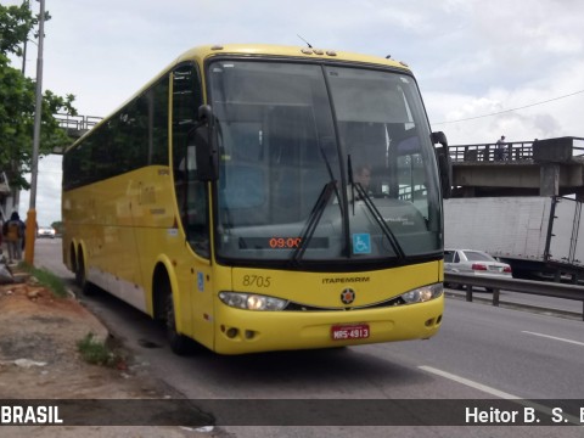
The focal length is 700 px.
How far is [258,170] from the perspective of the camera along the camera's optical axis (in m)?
6.78

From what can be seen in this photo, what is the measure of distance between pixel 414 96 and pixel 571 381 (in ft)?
11.6

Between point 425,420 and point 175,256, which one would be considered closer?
point 425,420

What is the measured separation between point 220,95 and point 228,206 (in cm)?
113

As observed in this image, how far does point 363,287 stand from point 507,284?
36.7 ft

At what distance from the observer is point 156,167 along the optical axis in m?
8.74

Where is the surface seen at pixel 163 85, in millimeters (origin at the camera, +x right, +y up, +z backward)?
(-1573, 1633, -8583)

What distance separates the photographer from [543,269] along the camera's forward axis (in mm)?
29059

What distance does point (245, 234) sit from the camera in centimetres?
661

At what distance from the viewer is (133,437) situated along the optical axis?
206 inches

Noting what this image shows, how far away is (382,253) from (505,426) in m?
1.95

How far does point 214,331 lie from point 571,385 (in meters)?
3.84

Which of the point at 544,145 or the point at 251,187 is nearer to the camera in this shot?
the point at 251,187

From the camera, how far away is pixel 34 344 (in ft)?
26.7

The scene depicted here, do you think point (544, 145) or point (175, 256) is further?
point (544, 145)

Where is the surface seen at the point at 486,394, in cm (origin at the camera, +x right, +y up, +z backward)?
(187, -169, -685)

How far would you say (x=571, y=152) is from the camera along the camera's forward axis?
34.6 metres

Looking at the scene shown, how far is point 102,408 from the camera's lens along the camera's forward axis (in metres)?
5.98

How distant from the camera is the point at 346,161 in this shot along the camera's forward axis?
698cm

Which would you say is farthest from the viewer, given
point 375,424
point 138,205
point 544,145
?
point 544,145

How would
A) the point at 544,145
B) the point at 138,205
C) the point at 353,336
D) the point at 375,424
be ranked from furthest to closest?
the point at 544,145 → the point at 138,205 → the point at 353,336 → the point at 375,424

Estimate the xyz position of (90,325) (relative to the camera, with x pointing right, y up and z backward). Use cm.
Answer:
(-276, -146, -957)

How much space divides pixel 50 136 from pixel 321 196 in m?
18.9
